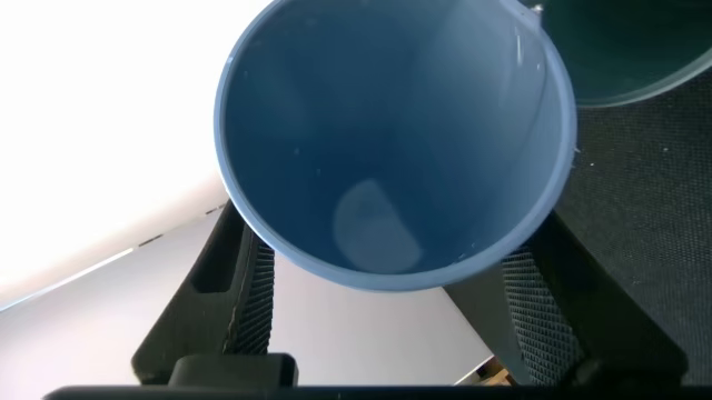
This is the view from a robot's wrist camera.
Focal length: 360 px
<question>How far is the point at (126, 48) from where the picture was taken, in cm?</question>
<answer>37.8</answer>
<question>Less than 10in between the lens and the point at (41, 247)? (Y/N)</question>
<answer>N</answer>
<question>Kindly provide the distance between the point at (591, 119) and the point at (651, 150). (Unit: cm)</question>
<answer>3.2</answer>
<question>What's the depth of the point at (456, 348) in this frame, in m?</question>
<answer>0.466</answer>
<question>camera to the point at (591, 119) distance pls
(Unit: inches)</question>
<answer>7.5</answer>
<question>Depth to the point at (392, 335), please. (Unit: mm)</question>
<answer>482</answer>
